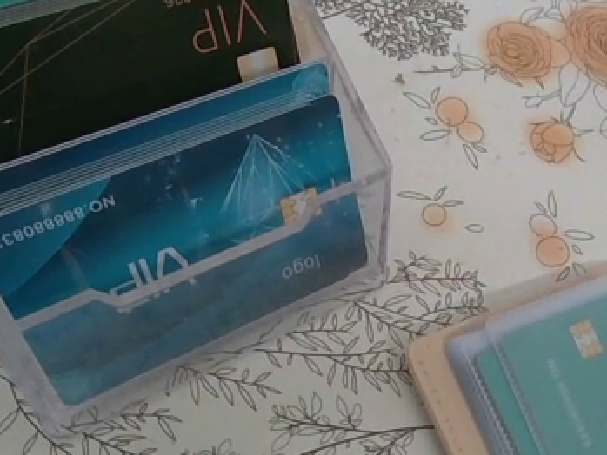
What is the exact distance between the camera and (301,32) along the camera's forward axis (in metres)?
0.19

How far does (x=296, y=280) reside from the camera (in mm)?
194

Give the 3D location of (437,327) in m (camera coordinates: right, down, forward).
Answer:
(0.042, 0.031, 0.211)

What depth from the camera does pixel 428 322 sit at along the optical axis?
0.21 metres

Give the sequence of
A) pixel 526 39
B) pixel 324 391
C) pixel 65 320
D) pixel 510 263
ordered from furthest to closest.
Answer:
pixel 526 39, pixel 510 263, pixel 324 391, pixel 65 320

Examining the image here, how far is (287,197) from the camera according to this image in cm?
18.4

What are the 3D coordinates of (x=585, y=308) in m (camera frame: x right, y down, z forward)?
(0.090, 0.026, 0.210)

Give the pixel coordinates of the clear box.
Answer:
(106,145)

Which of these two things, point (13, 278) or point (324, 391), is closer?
point (13, 278)

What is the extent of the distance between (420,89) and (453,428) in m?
0.12

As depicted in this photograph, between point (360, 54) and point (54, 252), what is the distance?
13.3 centimetres

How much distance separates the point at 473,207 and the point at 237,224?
0.295 feet

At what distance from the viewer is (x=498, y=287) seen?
0.718 feet

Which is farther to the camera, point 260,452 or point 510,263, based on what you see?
point 510,263

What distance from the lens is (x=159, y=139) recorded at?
16.7cm

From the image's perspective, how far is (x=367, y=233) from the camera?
193mm

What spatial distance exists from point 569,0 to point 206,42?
16.9cm

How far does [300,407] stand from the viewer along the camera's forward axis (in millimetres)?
196
